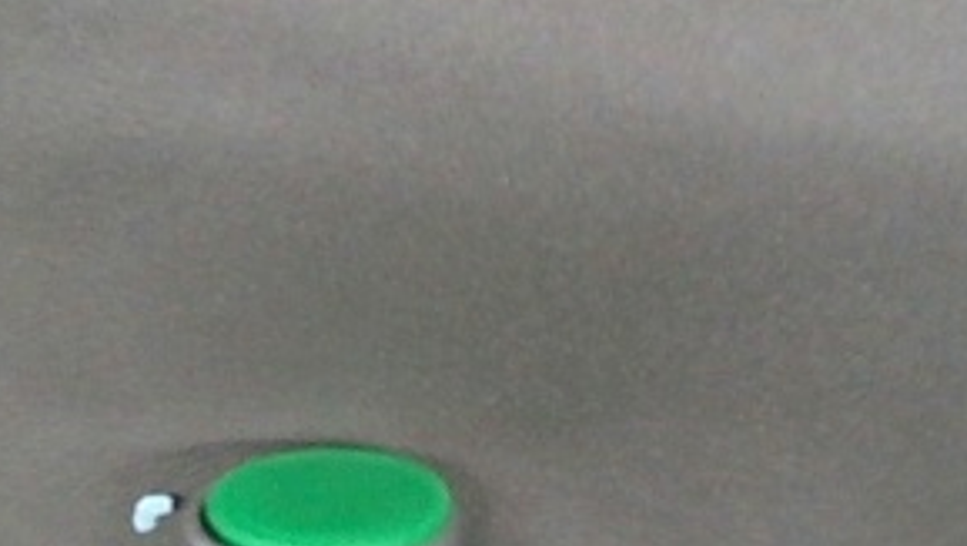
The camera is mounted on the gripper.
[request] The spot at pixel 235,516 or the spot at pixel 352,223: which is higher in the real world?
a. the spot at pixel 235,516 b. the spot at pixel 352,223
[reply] a. the spot at pixel 235,516
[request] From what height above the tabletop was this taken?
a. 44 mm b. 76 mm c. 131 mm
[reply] c. 131 mm
